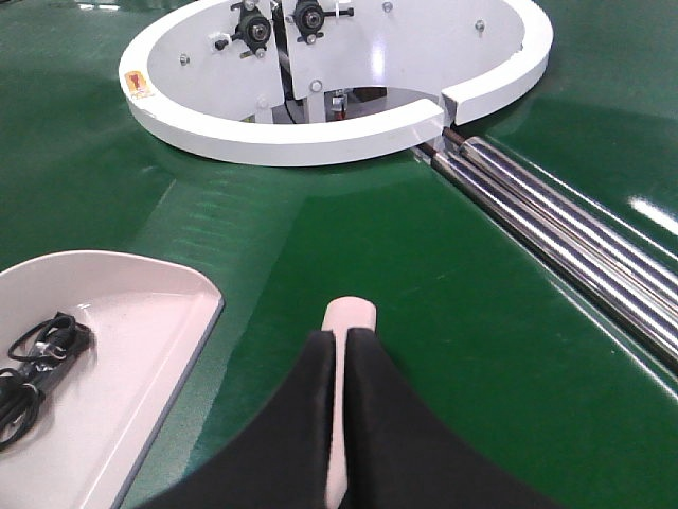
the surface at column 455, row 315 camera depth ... 17 inches
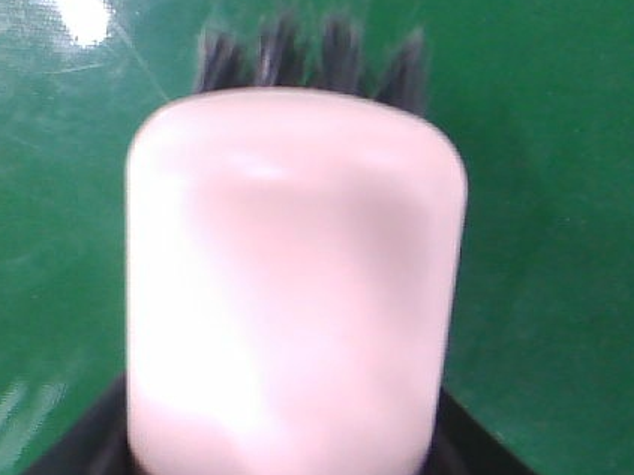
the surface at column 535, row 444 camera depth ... 9 inches
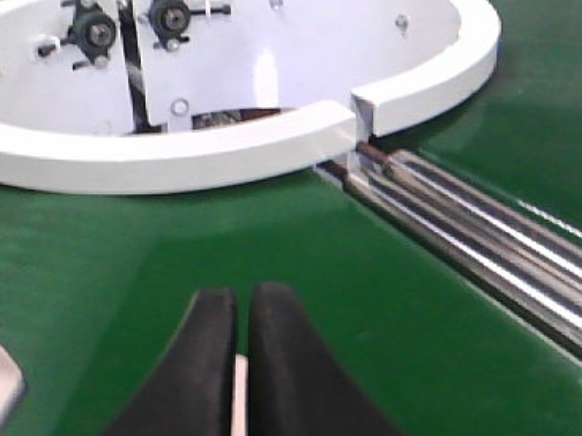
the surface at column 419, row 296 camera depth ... 20 inches
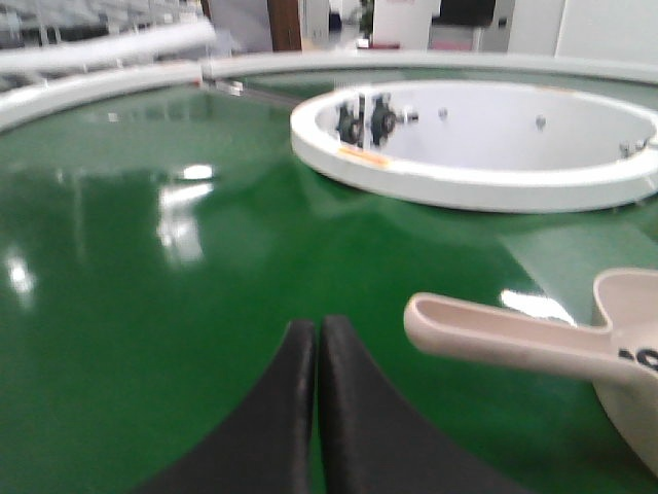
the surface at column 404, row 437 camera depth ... 3 inches
